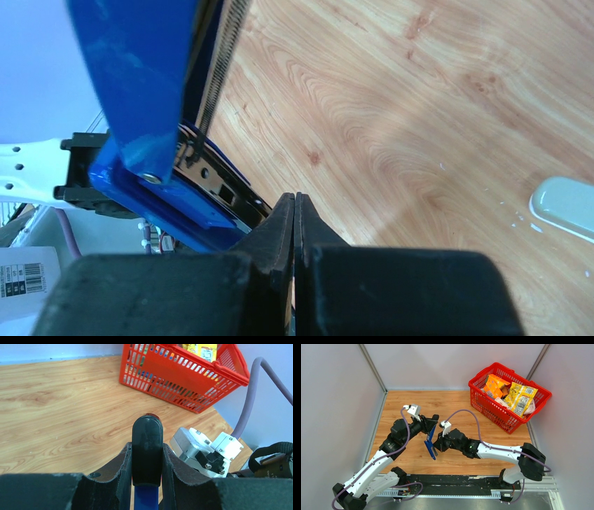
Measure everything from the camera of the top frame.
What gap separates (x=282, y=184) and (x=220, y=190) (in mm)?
222

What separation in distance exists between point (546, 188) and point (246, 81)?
1.112 feet

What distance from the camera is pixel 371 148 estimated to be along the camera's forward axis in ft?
0.981

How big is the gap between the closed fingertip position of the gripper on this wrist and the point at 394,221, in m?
0.161

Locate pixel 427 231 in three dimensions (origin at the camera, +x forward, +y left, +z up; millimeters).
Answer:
(258, -115, -57)

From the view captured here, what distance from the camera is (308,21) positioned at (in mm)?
373

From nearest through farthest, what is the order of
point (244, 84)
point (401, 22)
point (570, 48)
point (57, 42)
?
1. point (570, 48)
2. point (401, 22)
3. point (244, 84)
4. point (57, 42)

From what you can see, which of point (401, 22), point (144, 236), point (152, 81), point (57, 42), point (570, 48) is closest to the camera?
point (152, 81)

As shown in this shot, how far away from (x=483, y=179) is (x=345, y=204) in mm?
122

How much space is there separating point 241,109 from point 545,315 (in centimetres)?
35.9

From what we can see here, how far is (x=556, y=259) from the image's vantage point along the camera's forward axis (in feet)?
0.696

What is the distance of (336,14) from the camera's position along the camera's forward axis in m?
0.353

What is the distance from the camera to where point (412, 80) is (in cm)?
29.2

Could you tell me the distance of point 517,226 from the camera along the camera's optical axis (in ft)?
0.745

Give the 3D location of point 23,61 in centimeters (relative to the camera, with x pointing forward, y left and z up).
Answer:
(46.2, 41.8, 16.3)

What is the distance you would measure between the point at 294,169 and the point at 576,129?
0.244 metres

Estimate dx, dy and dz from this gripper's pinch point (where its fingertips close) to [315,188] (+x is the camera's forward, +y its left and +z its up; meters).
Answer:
(0.172, -0.029, -0.006)

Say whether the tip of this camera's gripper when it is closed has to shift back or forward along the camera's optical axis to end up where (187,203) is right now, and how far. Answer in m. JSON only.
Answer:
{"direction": "back", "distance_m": 0.033}

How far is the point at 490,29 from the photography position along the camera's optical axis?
26.5 cm

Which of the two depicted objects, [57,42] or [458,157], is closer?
[458,157]

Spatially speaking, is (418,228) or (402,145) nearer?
(418,228)

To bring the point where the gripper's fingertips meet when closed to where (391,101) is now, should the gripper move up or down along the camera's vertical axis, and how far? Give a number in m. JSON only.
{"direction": "up", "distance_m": 0.083}

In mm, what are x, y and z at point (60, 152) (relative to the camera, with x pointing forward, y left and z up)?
(279, 218, 13)

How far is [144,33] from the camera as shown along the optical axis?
0.163 feet

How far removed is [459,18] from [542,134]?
0.429 feet

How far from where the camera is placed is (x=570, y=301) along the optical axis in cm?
20.5

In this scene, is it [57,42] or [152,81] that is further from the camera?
[57,42]
